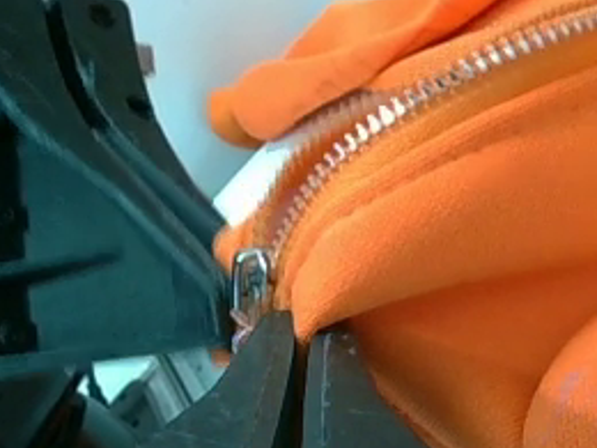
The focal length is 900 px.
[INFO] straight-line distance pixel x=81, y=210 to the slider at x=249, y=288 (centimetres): 7.1
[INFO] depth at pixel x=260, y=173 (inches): 28.6
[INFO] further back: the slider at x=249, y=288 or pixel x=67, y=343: pixel x=67, y=343
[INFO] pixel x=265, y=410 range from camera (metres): 0.100
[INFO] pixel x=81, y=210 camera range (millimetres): 214
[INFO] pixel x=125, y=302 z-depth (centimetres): 20.2
